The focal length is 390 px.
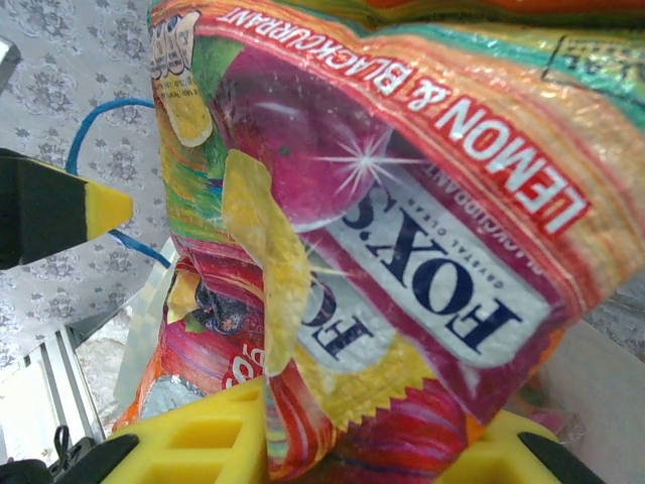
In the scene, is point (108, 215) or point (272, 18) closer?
point (272, 18)

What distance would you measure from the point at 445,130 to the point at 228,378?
0.268ft

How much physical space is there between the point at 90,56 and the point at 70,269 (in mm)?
322

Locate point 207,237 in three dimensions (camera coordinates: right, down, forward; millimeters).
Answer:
(-29, -1, 99)

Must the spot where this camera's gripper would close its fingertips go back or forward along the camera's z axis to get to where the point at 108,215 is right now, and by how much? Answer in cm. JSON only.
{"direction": "forward", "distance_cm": 15.1}

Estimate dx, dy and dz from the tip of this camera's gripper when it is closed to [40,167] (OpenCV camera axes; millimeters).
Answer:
(-157, -77, 122)

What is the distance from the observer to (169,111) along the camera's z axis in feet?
0.323

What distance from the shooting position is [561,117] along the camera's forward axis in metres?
0.048

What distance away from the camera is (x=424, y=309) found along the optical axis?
0.162 ft

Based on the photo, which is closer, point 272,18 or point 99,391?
point 272,18

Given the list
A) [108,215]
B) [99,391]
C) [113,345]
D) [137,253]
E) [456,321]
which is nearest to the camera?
[456,321]

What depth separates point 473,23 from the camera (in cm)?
5.8

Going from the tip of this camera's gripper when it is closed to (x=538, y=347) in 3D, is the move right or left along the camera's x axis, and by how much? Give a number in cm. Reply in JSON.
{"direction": "right", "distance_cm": 2.5}

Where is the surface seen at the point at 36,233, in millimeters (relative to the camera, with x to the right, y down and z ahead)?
(-161, -5, 219)

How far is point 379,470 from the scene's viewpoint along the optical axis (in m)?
0.055

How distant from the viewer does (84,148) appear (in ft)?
1.744

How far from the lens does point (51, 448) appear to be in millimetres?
539

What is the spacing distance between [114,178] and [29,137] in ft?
0.377

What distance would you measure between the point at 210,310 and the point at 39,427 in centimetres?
64.6

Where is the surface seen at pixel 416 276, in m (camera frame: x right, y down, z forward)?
(0.012, 0.004, 0.050)

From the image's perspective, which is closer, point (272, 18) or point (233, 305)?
point (272, 18)

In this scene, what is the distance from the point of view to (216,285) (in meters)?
0.100

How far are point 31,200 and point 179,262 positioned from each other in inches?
6.17

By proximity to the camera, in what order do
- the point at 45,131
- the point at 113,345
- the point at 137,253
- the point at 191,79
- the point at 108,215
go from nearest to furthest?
the point at 191,79 → the point at 108,215 → the point at 45,131 → the point at 113,345 → the point at 137,253

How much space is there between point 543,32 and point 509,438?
0.196ft

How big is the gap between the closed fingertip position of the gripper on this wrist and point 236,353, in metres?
0.025

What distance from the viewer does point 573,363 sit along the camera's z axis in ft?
0.810
